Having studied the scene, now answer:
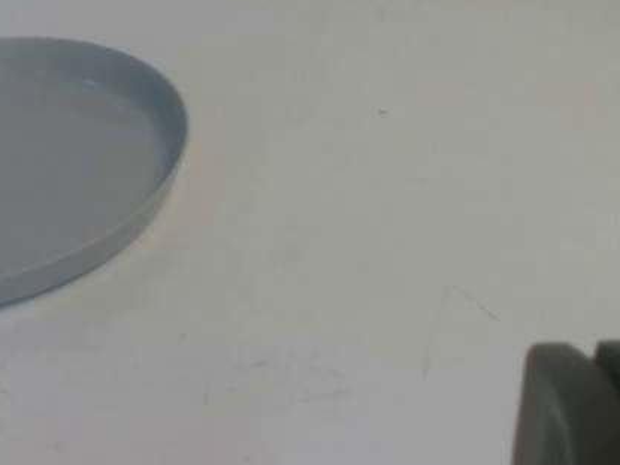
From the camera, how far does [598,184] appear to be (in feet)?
1.267

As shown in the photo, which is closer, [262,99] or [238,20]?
[262,99]

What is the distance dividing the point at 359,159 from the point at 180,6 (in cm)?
18.1

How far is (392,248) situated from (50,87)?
199 millimetres

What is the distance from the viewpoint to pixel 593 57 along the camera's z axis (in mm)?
469

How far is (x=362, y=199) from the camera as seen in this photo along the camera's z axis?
378 millimetres

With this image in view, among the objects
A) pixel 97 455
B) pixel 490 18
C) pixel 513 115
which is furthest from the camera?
pixel 490 18

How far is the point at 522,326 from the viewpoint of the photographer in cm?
32.2

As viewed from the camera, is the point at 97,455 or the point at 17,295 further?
the point at 17,295

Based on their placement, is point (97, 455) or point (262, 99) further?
point (262, 99)

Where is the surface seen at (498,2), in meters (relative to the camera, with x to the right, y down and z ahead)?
(0.104, -0.128, 0.519)

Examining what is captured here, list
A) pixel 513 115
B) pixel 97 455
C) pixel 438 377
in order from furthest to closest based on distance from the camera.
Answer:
pixel 513 115 → pixel 438 377 → pixel 97 455

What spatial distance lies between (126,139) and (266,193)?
0.076m

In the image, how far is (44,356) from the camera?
308 mm

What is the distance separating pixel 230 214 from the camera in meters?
0.370

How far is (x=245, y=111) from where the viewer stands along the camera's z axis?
1.414ft

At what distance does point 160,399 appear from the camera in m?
0.294

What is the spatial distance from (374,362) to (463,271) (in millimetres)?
59

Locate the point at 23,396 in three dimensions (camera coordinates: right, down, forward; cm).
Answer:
(-9.5, 5.4, 29.4)

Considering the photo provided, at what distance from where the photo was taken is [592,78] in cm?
45.3

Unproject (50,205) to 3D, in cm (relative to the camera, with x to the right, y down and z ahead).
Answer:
(-10.8, -1.1, 37.1)

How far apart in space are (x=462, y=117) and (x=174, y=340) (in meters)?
0.187
